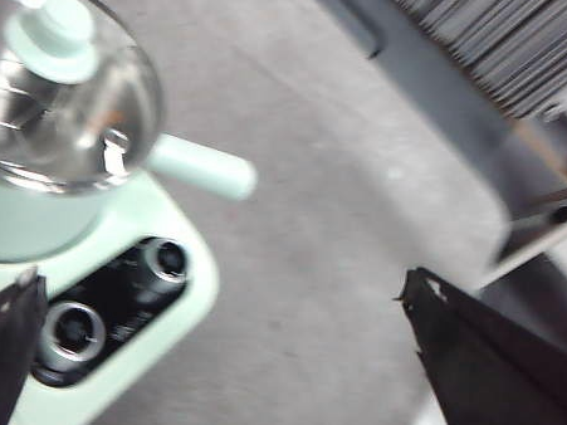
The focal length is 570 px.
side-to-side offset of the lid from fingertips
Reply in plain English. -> Roughly 9.5 cm to the left.
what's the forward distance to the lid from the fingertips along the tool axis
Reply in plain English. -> 19.4 cm in the pointing direction.
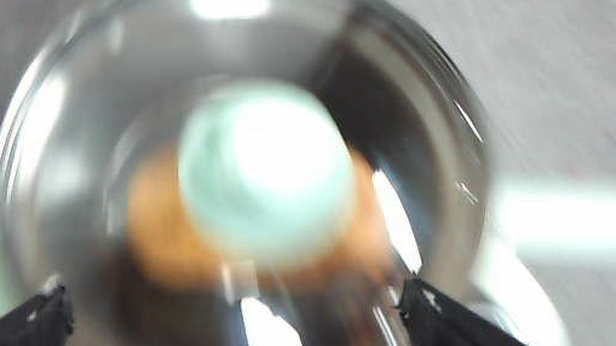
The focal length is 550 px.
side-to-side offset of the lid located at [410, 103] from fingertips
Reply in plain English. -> Roughly 5.9 cm to the right.
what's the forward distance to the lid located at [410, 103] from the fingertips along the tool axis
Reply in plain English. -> 8.2 cm in the pointing direction.
